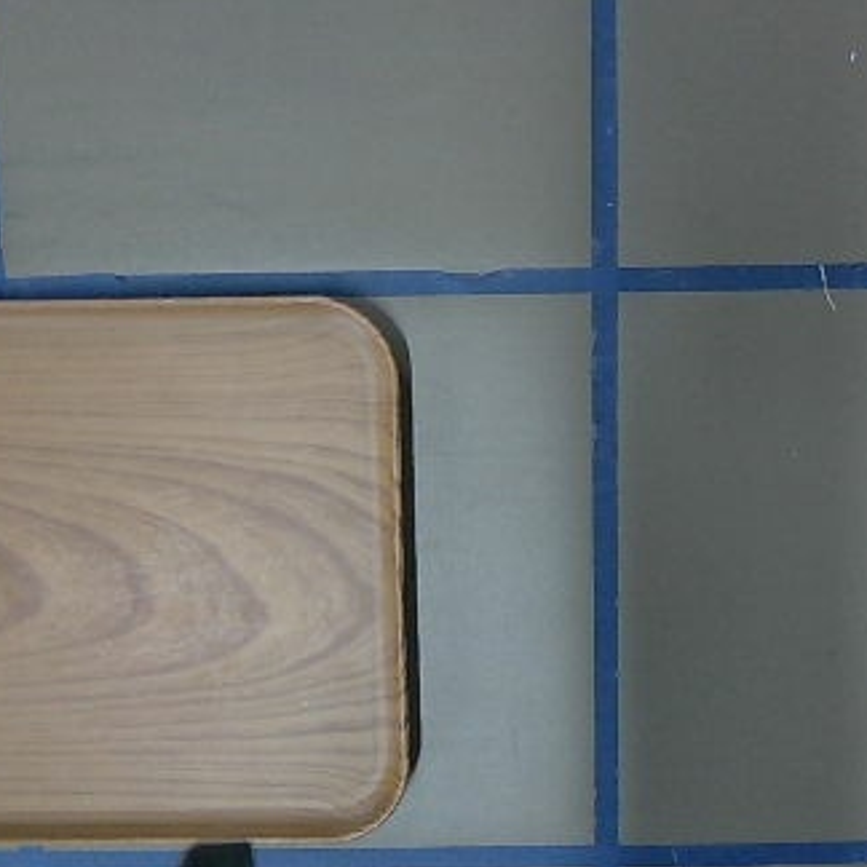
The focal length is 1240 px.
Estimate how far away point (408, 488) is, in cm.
49.7
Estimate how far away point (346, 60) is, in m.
0.48
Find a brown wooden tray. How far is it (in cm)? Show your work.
Position in the image: (25, 573)
Edge pixels: (31, 303), (38, 838)
Size in pixels = √((38 - 31)² + (838 - 303)²) = 535 px
Real size ≈ 22.3 cm
Depth = focal length × real size / size in pixels = 1240 × 22.3 / 535 = 51.7 cm
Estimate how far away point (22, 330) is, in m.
0.49
